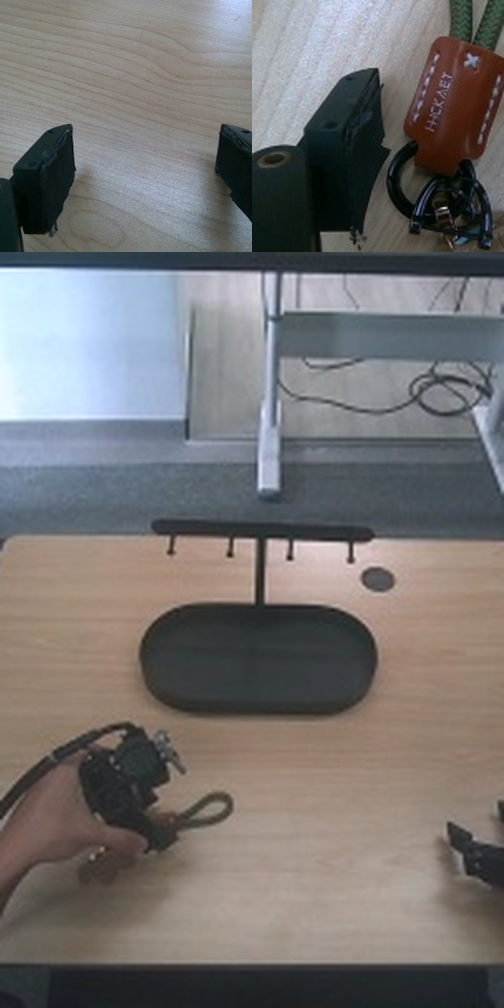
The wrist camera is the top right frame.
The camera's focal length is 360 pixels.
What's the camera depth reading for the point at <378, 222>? 12 centimetres.
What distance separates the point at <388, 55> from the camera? 12 centimetres.
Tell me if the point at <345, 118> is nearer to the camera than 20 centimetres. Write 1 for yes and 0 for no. 1
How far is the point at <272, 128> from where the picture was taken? 12 centimetres.
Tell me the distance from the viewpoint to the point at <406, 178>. 12 centimetres.
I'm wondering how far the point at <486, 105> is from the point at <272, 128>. 7 centimetres.
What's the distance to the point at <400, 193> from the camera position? 12 centimetres.
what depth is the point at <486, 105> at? 10 centimetres.
